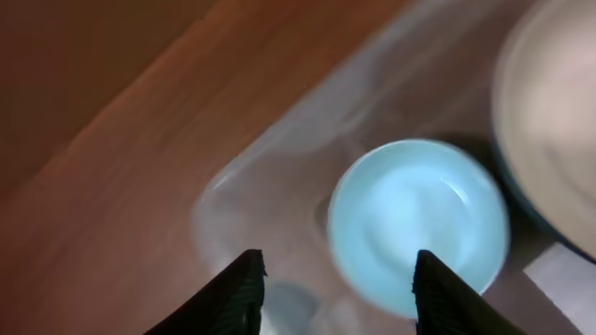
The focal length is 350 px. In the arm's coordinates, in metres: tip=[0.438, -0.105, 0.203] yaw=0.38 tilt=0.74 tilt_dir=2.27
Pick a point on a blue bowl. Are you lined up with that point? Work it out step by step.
Blue bowl: at (417, 222)
Where the gripper would land if lowered vertically: (404, 241)
Gap right in the picture ≈ 0.010 m
Gap up in the picture ≈ 0.015 m
Picture right, in the arm's axes = (cos(yaw), sin(yaw)) = (cos(0.38), sin(0.38)) = (0.929, 0.371)
Picture up, in the arm's axes = (-sin(yaw), cos(yaw)) = (-0.371, 0.929)
Move = gap right × picture right + gap up × picture up = 0.010 × (0.929, 0.371) + 0.015 × (-0.371, 0.929) = (0.004, 0.018) m
New position = tip + move = (0.438, -0.105) + (0.004, 0.018) = (0.442, -0.087) m
Length of the move = √(0.004² + 0.018²) = 0.018 m
Lined up (within 0.02 m)? 0.018 < 0.02, so yes
